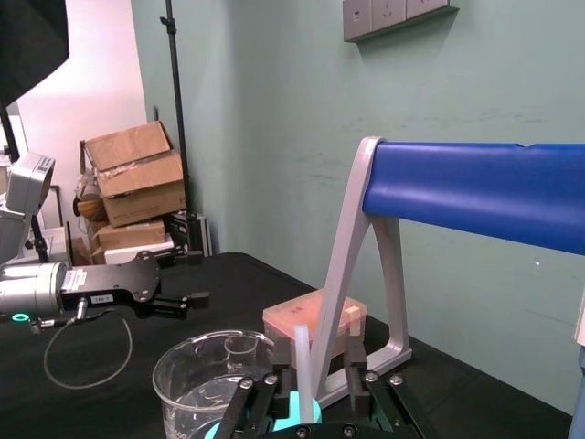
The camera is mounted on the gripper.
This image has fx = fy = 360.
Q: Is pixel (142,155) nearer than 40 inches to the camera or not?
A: No
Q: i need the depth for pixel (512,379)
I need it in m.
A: 0.673 metres
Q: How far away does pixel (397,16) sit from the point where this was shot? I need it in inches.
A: 27.2 inches
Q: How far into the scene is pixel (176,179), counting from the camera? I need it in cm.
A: 176.4 centimetres
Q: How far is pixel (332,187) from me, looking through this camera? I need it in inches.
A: 39.5 inches
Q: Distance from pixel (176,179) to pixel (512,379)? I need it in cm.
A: 156.2 centimetres
